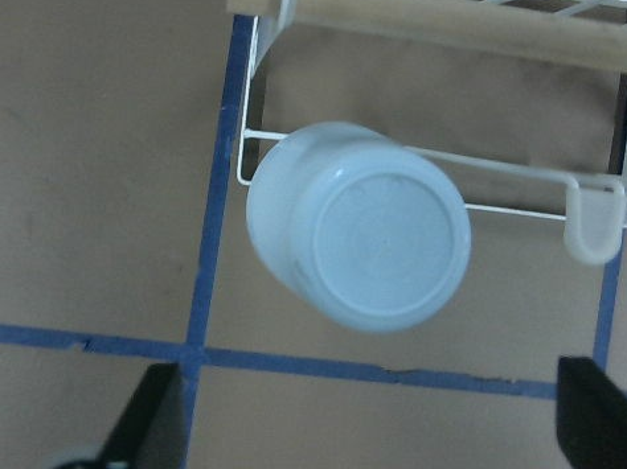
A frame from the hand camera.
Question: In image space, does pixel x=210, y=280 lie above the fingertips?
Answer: Yes.

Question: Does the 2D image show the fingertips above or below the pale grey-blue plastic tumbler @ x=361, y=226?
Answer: The fingertips appear below the pale grey-blue plastic tumbler @ x=361, y=226 in the 2D image.

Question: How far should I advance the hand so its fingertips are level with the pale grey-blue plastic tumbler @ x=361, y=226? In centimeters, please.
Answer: Something like 3.1 cm.

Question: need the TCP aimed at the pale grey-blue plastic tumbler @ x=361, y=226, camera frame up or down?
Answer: The gripper should go up.

